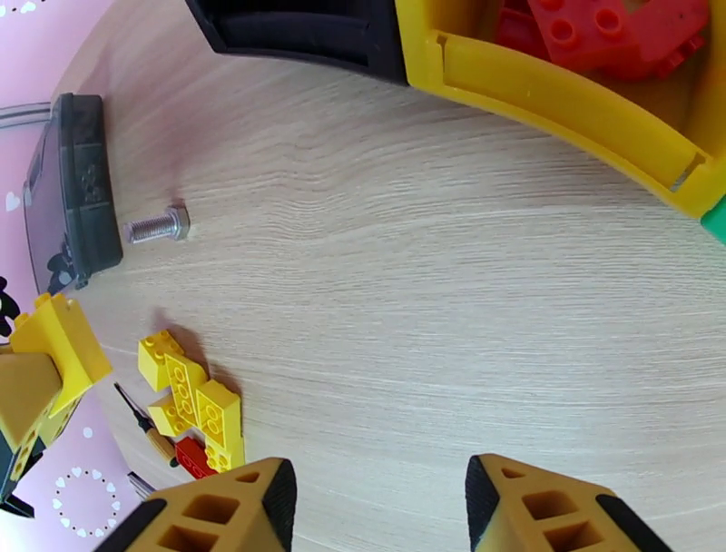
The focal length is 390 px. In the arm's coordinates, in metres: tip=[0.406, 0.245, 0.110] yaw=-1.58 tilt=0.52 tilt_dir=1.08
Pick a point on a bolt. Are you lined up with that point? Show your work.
Bolt: pixel (157, 224)
Where the gripper would land: (474, 341)
Gap right in the picture ≈ -0.208 m
Gap up in the picture ≈ 0.057 m
Picture right, in the arm's axes = (cos(yaw), sin(yaw)) = (cos(-1.58), sin(-1.58)) = (-0.009, -1.000)
Picture up, in the arm's axes = (-sin(yaw), cos(yaw)) = (1.000, -0.009)
Move = gap right × picture right + gap up × picture up = -0.208 × (-0.009, -1.000) + 0.057 × (1.000, -0.009) = (0.059, 0.207) m
Target = tip + move = (0.406, 0.245) + (0.059, 0.207) = (0.465, 0.452) m
Distance to move = √(0.059² + 0.207²) = 0.215 m
Lined up (within 0.02 m)? 0.215 ≥ 0.02, so no
